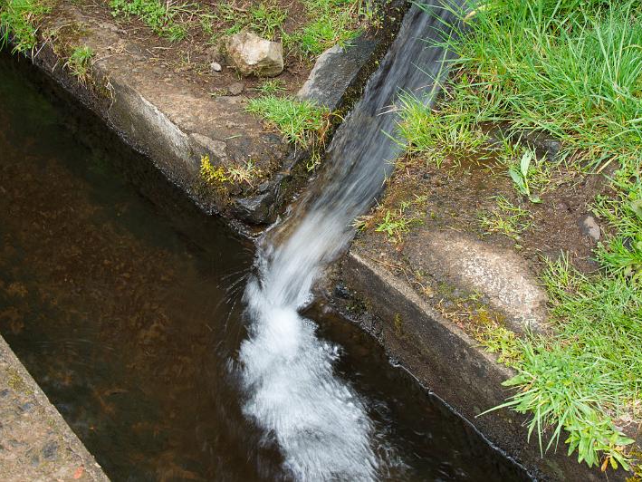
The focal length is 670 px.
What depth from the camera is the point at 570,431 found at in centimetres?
255

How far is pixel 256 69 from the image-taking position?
4035 millimetres

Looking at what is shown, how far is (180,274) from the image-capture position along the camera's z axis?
143 inches

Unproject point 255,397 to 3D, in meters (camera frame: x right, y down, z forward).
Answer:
(-0.31, 0.74, 3.16)

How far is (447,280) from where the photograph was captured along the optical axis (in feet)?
9.81

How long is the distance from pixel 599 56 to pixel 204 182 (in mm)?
2208

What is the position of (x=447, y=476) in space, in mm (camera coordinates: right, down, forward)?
(555, 1028, 2915)

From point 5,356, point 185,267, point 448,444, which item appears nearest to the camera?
point 5,356

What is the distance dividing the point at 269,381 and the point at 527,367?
123cm

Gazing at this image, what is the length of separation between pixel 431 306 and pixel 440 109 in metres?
1.33

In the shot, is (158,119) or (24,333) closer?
(24,333)

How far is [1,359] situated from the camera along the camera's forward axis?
2.49m

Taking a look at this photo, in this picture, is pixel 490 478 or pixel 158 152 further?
pixel 158 152

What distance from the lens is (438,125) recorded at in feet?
11.7

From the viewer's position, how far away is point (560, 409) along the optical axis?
2.55m

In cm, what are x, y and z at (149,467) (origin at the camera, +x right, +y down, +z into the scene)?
(-73, 97, 287)

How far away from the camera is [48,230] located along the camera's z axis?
380 centimetres

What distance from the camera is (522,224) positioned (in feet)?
10.3

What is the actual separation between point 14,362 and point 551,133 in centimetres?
262

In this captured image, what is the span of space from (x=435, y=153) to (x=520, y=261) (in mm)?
775

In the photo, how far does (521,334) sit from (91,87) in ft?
10.3

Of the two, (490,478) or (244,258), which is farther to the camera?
(244,258)

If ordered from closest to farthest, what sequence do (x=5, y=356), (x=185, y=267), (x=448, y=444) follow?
(x=5, y=356)
(x=448, y=444)
(x=185, y=267)
